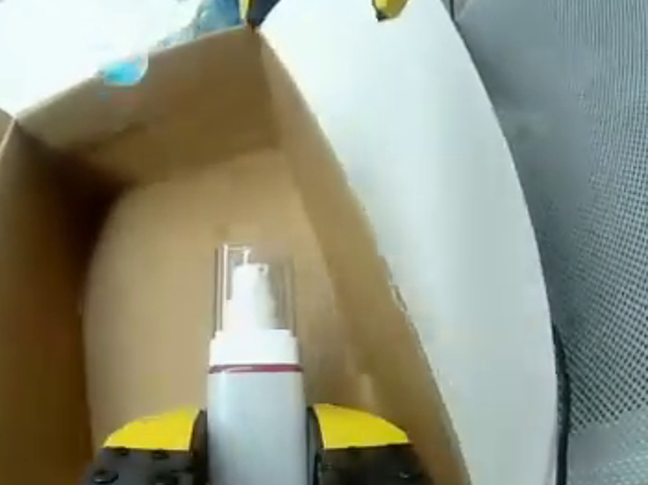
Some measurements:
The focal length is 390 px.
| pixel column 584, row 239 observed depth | 7.7 inches |
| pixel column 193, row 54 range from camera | 7.2 inches |
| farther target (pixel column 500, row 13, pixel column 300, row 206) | Pixel column 500, row 13 |
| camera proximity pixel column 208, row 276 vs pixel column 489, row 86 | Pixel column 208, row 276 |
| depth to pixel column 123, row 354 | 7.3 inches |
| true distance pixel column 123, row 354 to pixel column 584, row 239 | 10.6 inches |
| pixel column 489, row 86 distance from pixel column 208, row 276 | 11.3 inches |
